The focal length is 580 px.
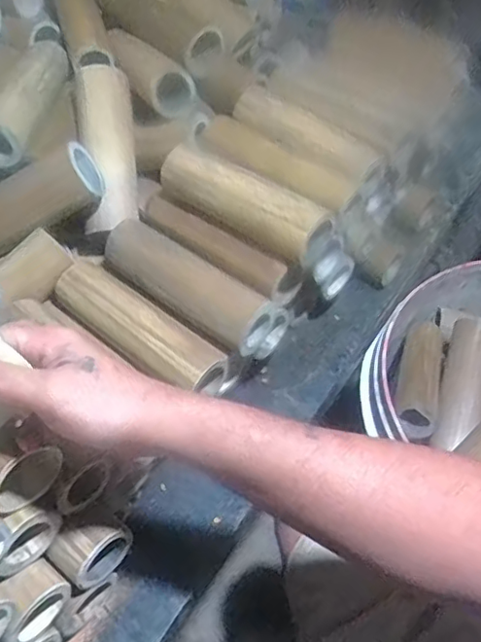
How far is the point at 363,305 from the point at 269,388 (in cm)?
16.3

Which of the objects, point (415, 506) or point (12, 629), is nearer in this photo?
point (415, 506)

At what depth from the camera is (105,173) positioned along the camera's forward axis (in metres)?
0.60

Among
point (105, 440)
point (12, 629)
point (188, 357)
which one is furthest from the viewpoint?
point (188, 357)

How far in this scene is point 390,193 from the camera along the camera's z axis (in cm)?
67.8

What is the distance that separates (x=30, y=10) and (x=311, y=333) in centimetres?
50.9

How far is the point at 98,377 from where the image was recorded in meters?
0.34

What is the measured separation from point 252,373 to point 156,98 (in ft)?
1.01

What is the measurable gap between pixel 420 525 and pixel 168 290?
0.31 m

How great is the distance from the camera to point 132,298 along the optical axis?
1.755 feet

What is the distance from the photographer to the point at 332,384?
0.64m

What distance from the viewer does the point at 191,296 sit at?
0.53 m

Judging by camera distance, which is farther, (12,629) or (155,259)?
(155,259)

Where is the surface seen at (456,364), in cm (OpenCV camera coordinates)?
(25.1, 5.0, 67.4)

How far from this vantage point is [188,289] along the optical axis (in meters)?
0.54

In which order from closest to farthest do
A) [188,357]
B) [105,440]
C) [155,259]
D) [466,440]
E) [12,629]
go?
[105,440] → [12,629] → [188,357] → [155,259] → [466,440]

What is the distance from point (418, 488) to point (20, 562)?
0.928ft

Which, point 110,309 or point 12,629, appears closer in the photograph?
point 12,629

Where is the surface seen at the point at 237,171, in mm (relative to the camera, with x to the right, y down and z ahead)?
(-3, -142, 553)

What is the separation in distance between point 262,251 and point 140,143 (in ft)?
0.66

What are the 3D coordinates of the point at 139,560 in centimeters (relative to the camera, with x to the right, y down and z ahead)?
(-16.4, 38.8, 95.5)

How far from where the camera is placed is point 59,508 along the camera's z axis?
0.43 m

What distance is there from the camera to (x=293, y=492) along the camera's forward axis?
34.5cm
